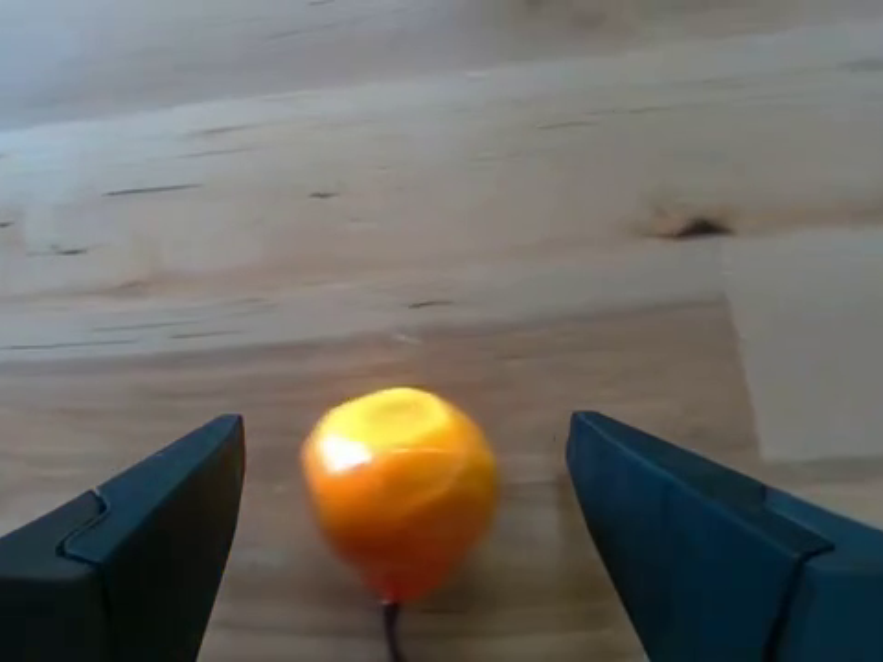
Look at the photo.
the small orange fruit near (401,495) how wide
About 3.0 cm.

